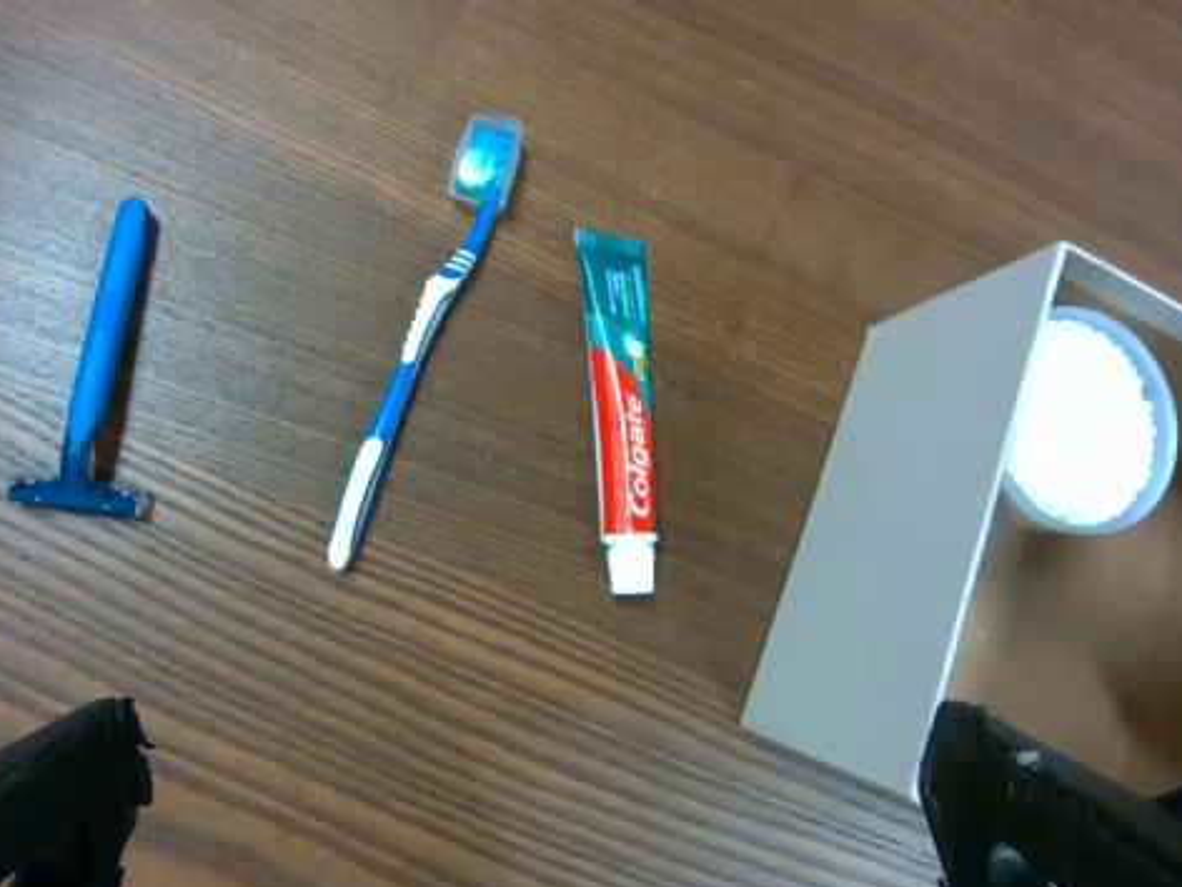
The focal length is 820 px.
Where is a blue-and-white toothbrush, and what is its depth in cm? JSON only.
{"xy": [489, 146], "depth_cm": 31.8}
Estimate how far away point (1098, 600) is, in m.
0.366
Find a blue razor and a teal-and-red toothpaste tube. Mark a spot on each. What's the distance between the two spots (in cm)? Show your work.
Blue razor: at (71, 492), depth ~ 27.1 cm
Teal-and-red toothpaste tube: at (612, 254), depth ~ 32.5 cm
Offset across the image ~ 20.8 cm
Depth offset = 32.5 - 27.1 = 5.4 cm
Total distance = sqrt(offset across the image**2 + depth offset**2) = sqrt(20.8**2 + 5.4**2) = 21.5 cm
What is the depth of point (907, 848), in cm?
33.2
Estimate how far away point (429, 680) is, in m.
0.300
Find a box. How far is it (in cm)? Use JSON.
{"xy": [1133, 640], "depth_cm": 36.7}
